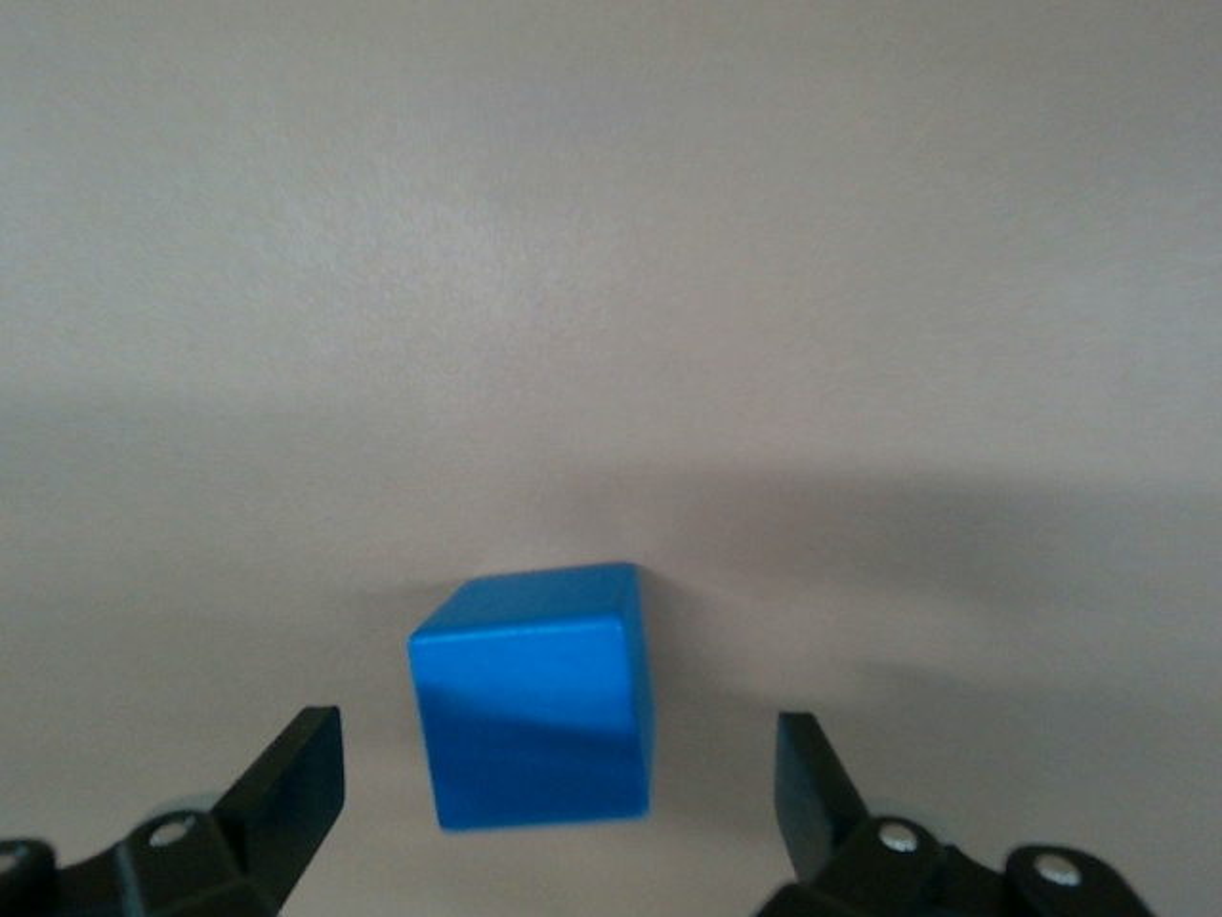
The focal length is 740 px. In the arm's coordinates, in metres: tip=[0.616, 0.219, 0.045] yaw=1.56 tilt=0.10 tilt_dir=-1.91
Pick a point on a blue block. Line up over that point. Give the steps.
Blue block: at (527, 663)
Where the gripper would land: (568, 726)
Gap right in the image ~ -0.008 m
Gap up in the image ~ 0.015 m
Image right, in the arm's axes = (cos(yaw), sin(yaw)) = (cos(1.56), sin(1.56)) = (0.011, 1.000)
Image up, in the arm's axes = (-sin(yaw), cos(yaw)) = (-1.000, 0.011)
Move = gap right * image right + gap up * image up = -0.008 * (0.011, 1.000) + 0.015 * (-1.000, 0.011) = (-0.015, -0.008) m
Target = tip + move = (0.616, 0.219) + (-0.015, -0.008) = (0.601, 0.211) m
Distance to move = sqrt((-0.015)**2 + (-0.008)**2) = 0.017 m
Lined up to begin with (within 0.02 m)? 0.017 < 0.02, so yes
